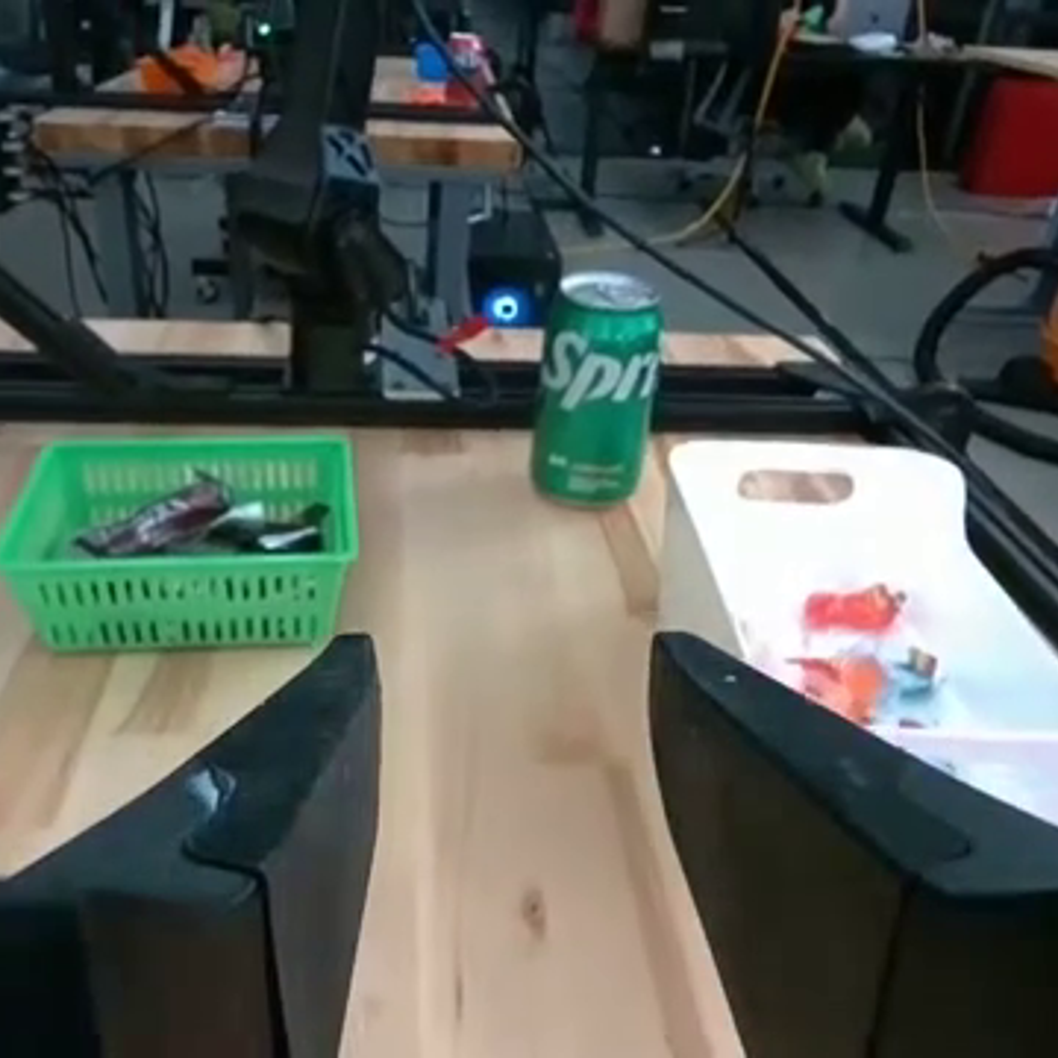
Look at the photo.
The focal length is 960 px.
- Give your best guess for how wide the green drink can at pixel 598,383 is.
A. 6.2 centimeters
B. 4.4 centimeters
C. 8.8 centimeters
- A. 6.2 centimeters
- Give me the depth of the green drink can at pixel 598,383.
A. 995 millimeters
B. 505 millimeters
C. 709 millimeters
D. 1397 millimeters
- B. 505 millimeters
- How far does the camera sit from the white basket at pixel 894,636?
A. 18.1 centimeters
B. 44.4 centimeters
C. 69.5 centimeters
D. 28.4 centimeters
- B. 44.4 centimeters
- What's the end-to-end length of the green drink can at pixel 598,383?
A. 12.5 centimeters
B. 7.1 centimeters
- A. 12.5 centimeters
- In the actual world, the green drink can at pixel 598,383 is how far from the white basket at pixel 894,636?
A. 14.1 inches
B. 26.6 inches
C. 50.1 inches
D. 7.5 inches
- D. 7.5 inches
